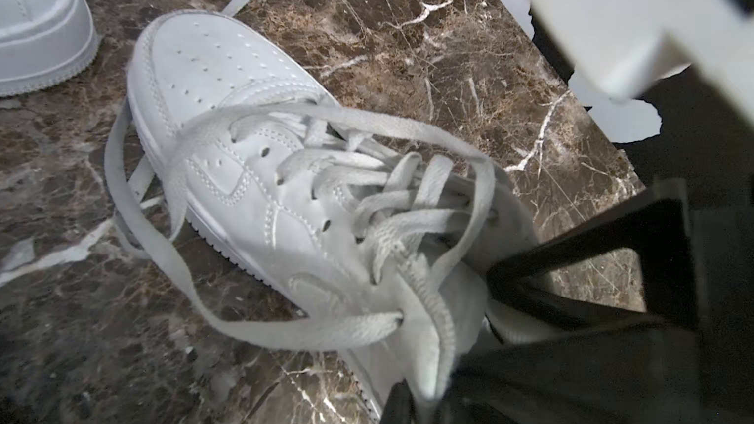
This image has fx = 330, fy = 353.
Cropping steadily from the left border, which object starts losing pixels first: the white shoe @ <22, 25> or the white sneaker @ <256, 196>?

the white shoe

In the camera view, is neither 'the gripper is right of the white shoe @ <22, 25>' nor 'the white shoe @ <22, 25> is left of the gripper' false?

yes

